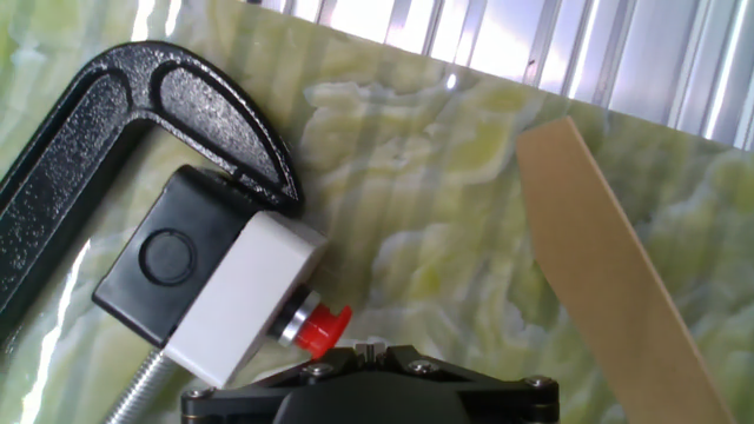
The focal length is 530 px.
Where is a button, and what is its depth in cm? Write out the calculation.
Position in the image: (166, 254)
Endpoints: (167, 230), (167, 284)
Size in the image = 284 - 230 = 54 px
Actual size ≈ 2.3 cm
Distance = focal length * actual size / size in the image = 530 * 2.3 / 54 = 22.6 cm
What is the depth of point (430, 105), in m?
0.294
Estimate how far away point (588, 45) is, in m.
0.297
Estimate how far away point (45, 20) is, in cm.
29.2
